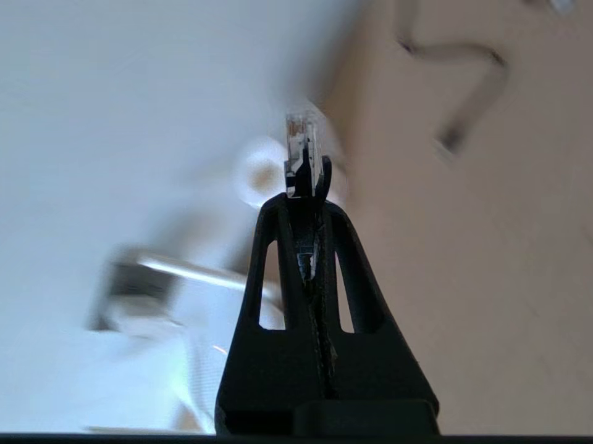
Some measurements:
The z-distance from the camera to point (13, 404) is 42 centimetres.
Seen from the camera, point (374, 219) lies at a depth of 44 centimetres.
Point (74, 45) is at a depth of 32 centimetres.
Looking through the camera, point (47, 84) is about 32 centimetres away.
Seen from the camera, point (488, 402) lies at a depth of 35 centimetres.
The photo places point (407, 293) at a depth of 41 centimetres.
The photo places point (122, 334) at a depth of 47 centimetres.
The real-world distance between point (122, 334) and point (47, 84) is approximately 29 centimetres.
